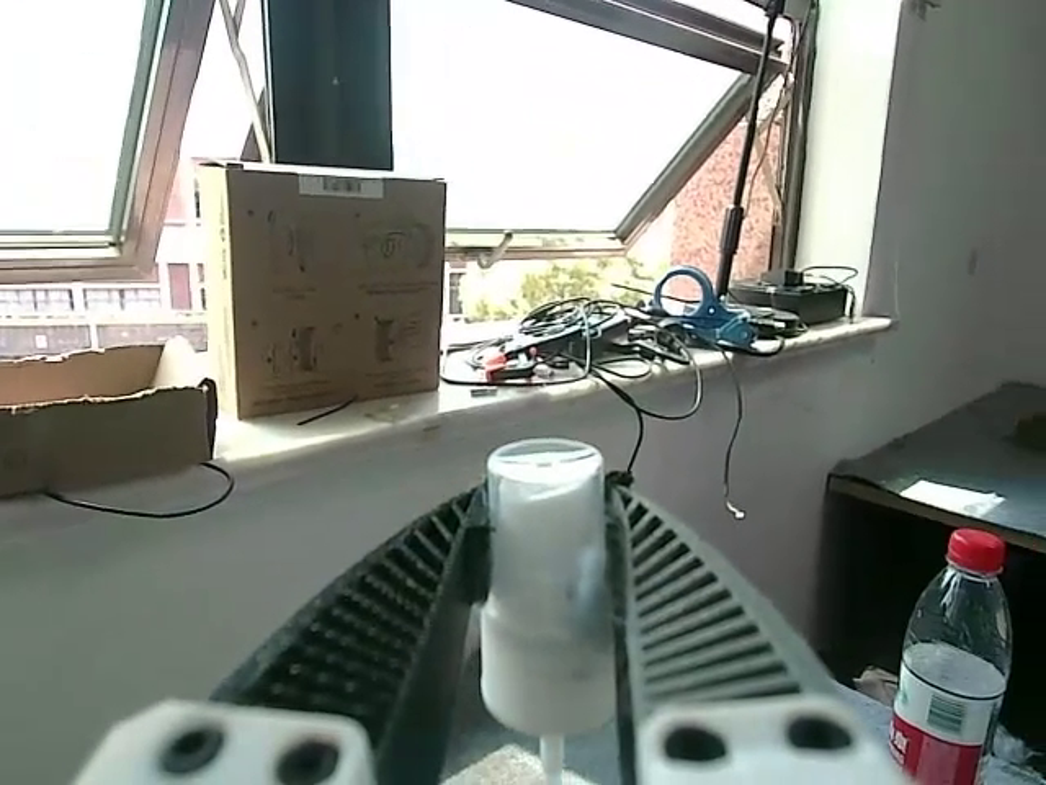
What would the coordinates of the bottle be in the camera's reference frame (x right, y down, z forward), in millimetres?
(285, 172, 485)
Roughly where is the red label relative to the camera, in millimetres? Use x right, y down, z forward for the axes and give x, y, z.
(278, 248, 497)
